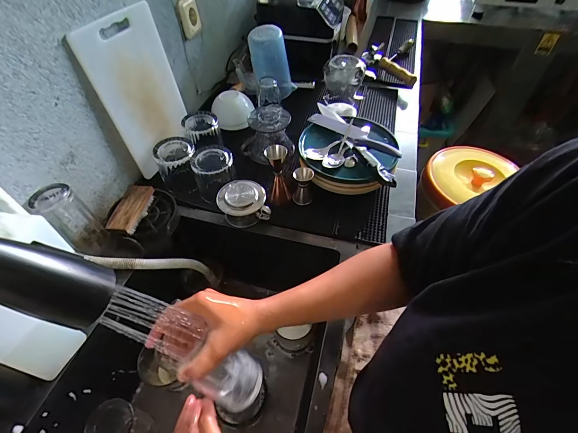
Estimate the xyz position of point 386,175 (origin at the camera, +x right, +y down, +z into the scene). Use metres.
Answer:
(0.182, -0.076, 0.575)

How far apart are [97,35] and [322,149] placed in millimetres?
451

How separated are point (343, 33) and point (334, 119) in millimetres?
716

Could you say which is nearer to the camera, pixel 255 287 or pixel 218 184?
pixel 218 184

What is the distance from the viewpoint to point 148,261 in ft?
1.818

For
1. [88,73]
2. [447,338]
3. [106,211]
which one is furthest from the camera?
[106,211]

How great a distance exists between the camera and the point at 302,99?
3.314ft

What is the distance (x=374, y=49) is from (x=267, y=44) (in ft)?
1.358

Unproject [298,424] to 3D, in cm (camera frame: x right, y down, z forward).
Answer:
(1.8, 41.5, 61.3)

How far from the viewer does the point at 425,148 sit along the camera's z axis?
6.437 feet

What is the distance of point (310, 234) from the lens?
0.595 metres

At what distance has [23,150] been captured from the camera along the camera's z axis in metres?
0.455

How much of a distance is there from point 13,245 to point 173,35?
2.282 feet

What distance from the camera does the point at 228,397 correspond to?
397 mm

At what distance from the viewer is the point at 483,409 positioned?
0.200 m

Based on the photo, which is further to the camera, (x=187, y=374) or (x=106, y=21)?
(x=106, y=21)

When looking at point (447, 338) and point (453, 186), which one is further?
point (453, 186)

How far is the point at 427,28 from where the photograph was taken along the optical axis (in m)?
1.381

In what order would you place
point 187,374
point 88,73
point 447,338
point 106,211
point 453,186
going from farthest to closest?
point 453,186
point 106,211
point 88,73
point 187,374
point 447,338

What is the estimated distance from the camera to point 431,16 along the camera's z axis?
5.237 ft

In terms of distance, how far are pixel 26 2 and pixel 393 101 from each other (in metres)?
0.857

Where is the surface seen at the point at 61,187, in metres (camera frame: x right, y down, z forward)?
(-0.363, -0.046, 0.491)

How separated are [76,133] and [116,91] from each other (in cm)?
10.9
